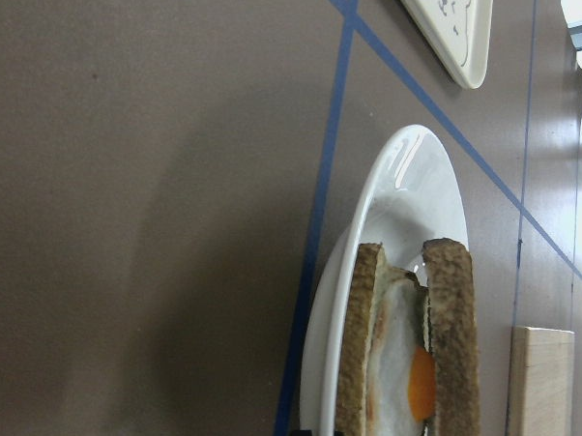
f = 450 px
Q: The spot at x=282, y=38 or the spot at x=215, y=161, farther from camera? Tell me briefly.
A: The spot at x=282, y=38, I'd say.
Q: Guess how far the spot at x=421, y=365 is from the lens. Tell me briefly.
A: Its depth is about 186 mm.
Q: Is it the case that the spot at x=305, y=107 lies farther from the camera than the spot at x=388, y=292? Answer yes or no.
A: yes
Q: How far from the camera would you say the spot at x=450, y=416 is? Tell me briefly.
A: About 167 mm.
